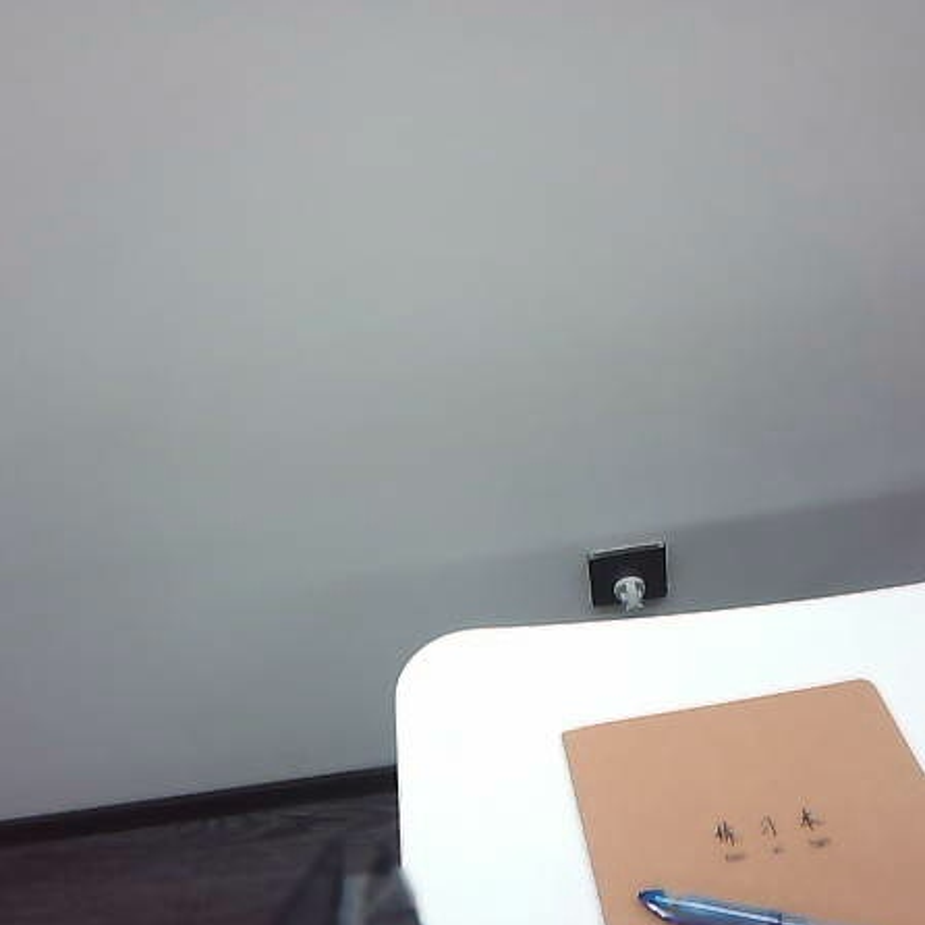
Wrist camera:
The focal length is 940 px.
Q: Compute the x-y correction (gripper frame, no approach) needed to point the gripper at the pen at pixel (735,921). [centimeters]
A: Right: 14 cm, then down: 32 cm.
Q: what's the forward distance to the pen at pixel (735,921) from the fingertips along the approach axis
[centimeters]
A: 23 cm.
